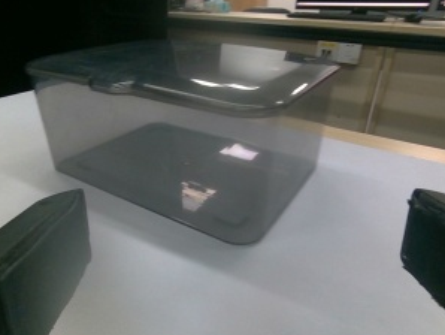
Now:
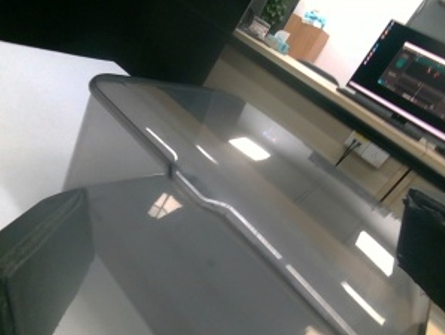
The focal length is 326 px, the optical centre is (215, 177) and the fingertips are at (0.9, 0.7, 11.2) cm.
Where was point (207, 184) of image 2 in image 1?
[115, 76]
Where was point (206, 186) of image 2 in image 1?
[115, 77]
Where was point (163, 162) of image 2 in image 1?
[85, 81]
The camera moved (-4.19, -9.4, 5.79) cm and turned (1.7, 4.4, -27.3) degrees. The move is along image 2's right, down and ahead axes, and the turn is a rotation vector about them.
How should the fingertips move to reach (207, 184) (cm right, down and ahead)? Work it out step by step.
In image 1: (115, 76)
Lens distortion: small
With the camera's turn undone = (115, 76) rotated by (-1.7, -4.4, 27.3) degrees = (146, 44)
Parallax in y = 44 - 184 = -140 px
Pixels from centre = 44 - 177 = -133 px
Depth = (focal length · move down - pixels from centre · move ahead) / parallax = (326 · (-9.4) - (-133) · 5.79) / (-140) = (-3064.4 - (-770.07)) / (-140) = -2294.33 / (-140) = 16.4 cm
Right of the camera = (x - centre x) · depth / focal length = (207 - 215) · 16.4 / 326 = -0.4 cm
Down from the camera = (y - centre y) · depth / focal length = (184 - 177) · 16.4 / 326 = 0.4 cm
Offset = (right, down, depth) - fingertips = (-0.4, 0.4, 16.4) - (0.9, 0.7, 11.2) = (-1.3, -0.3, 5.2) cm
If I closed now, would that point be between the fingertips? no
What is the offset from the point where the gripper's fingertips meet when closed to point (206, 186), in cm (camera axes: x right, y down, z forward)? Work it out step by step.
In image 1: (115, 77)
Lens distortion: small
With the camera's turn undone = (115, 77) rotated by (-1.7, -4.4, 27.3) degrees = (145, 44)
Parallax in y = 44 - 186 = -142 px
Pixels from centre = 44 - 177 = -133 px
Depth = (focal length · move down - pixels from centre · move ahead) / parallax = (326 · (-9.4) - (-133) · 5.79) / (-142) = (-3064.4 - (-770.07)) / (-142) = -2294.33 / (-142) = 16.2 cm
Right of the camera = (x - centre x) · depth / focal length = (206 - 215) · 16.2 / 326 = -0.4 cm
Down from the camera = (y - centre y) · depth / focal length = (186 - 177) · 16.2 / 326 = 0.4 cm
Offset = (right, down, depth) - fingertips = (-0.4, 0.4, 16.2) - (0.9, 0.7, 11.2) = (-1.3, -0.3, 5.0) cm
If I closed now, would that point be between the fingertips? no
